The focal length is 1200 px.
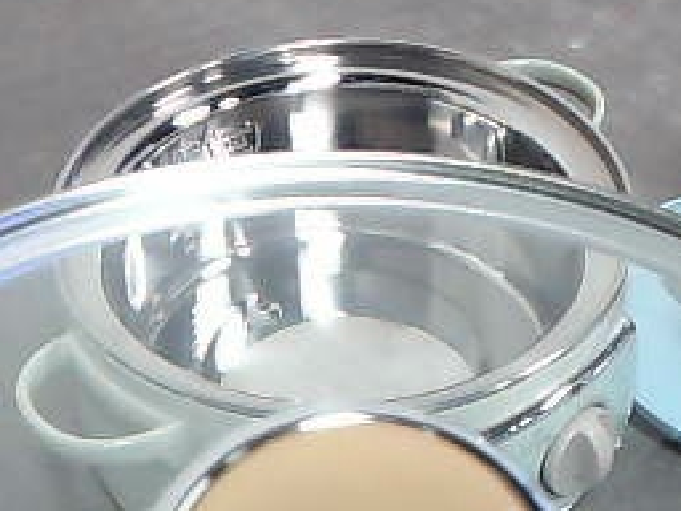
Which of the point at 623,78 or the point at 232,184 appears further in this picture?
the point at 623,78

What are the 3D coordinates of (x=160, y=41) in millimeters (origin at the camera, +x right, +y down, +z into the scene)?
(-121, -143, 838)

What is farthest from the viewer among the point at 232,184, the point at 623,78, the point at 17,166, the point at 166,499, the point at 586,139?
the point at 623,78

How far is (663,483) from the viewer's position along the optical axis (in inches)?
21.41

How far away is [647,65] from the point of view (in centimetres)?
79.9

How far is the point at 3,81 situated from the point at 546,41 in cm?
35.8

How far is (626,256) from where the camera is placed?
0.657 feet

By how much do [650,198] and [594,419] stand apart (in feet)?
0.90

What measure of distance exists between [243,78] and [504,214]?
377mm

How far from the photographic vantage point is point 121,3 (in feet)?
2.87

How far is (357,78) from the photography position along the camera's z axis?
57.1 cm

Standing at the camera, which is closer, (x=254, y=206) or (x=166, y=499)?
(x=166, y=499)

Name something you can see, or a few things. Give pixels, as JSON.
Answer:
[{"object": "sage-green steamer", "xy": [339, 280]}]

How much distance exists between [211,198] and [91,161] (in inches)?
13.55

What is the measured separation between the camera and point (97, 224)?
0.20 meters

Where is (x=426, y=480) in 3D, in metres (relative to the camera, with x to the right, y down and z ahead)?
(0.008, 0.020, 0.107)

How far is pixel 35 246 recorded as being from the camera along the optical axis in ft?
0.63

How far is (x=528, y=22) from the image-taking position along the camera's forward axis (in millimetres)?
842
